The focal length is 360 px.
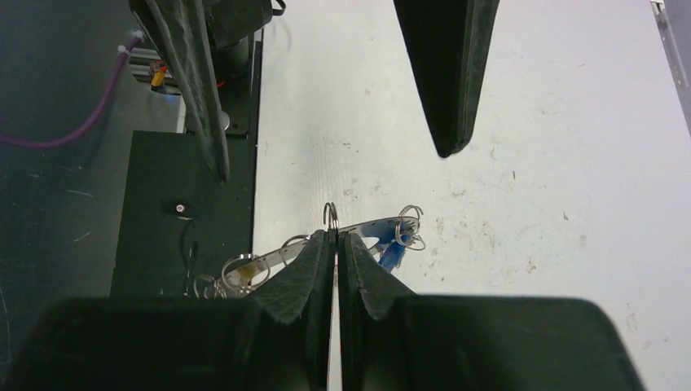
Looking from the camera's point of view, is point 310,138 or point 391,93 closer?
point 310,138

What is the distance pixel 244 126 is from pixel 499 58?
397 mm

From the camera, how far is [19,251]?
0.337m

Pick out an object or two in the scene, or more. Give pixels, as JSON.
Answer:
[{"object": "keyring", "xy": [333, 218]}, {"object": "yellow tag", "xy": [247, 268]}, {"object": "blue key", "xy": [389, 254]}]

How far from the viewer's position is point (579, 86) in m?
0.561

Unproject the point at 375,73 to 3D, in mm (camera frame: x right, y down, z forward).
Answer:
(44, -165, 481)

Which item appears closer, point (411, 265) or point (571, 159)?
point (411, 265)

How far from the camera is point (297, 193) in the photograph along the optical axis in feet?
1.352

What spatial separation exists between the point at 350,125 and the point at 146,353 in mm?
433

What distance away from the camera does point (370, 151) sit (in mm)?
448

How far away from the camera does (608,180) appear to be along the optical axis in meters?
0.522

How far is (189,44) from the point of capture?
81mm

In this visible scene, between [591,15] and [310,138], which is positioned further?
[591,15]

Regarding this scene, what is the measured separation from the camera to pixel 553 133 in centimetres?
52.2

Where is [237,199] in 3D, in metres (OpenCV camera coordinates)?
(-0.117, 0.005, 0.393)

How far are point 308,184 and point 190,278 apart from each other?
0.162 meters

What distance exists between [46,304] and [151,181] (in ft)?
0.484

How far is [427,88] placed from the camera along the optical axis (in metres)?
0.118
